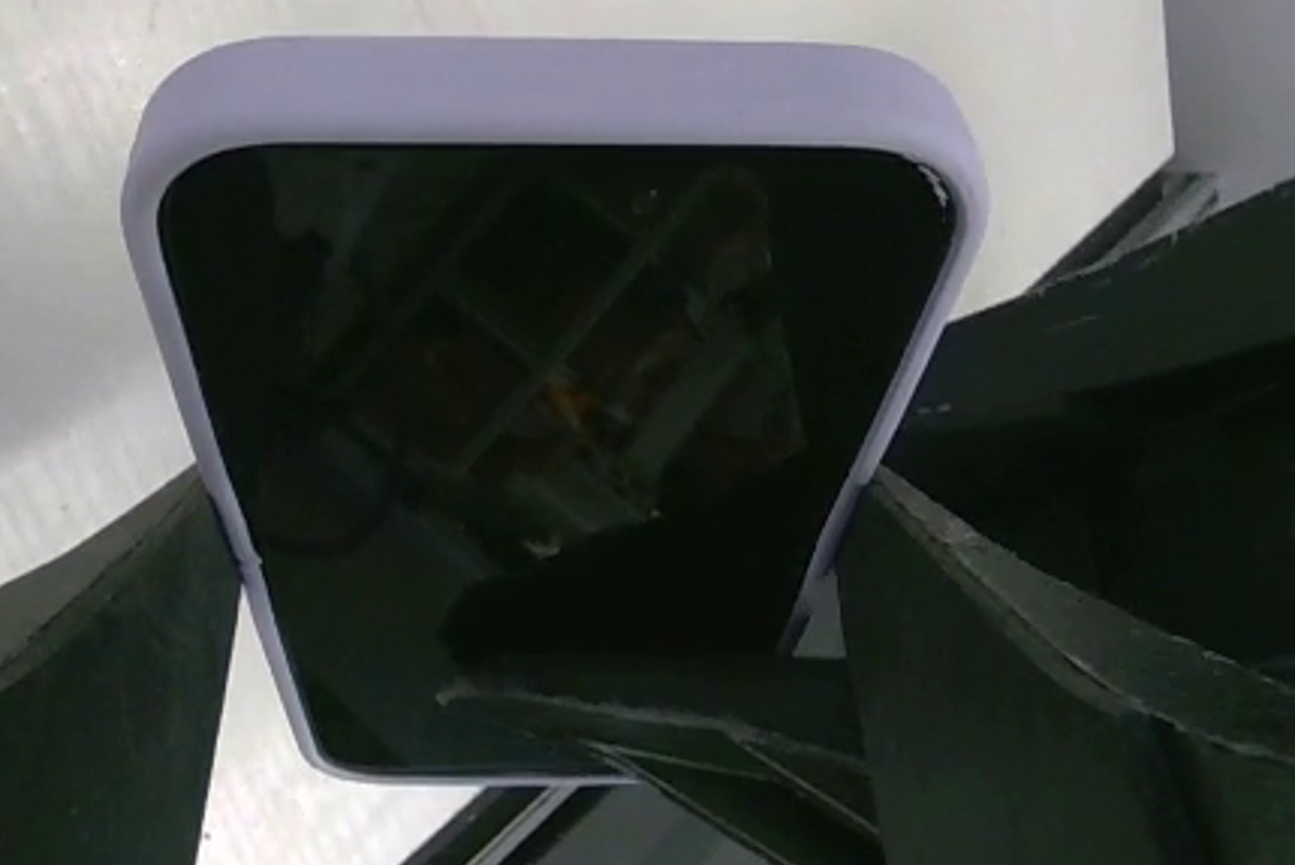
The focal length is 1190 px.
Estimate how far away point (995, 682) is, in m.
0.095
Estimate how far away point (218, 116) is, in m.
0.091
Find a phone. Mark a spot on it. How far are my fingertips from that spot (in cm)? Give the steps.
Where the fingertips would meet: at (546, 490), depth ≈ 14.9 cm
Phone: at (513, 305), depth ≈ 11.0 cm
Forward = object depth - fingertip depth = 11.0 - 14.9 = -3.9 cm
Right of the fingertips ≈ -0.3 cm
Down from the fingertips ≈ -2.2 cm
Total distance = sqrt(forward^2 + right^2 + down^2) = sqrt((-3.9)^2 + (-0.3)^2 + (-2.2)^2) = 4.5 cm
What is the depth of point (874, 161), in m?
0.098
